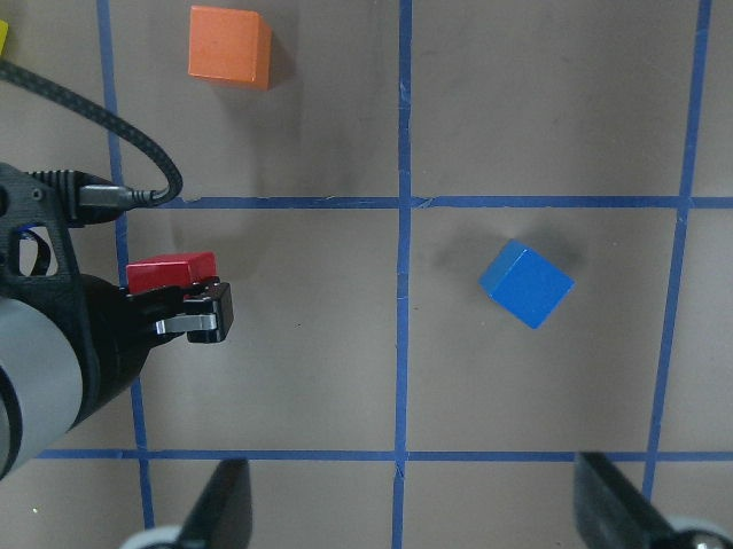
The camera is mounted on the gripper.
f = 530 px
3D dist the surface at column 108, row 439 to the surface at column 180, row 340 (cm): 13
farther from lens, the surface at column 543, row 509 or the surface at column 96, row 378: surface at column 543, row 509
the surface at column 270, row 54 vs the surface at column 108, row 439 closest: surface at column 270, row 54
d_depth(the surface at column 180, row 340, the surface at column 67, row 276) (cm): 24
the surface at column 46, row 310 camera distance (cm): 25
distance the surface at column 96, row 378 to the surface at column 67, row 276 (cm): 5
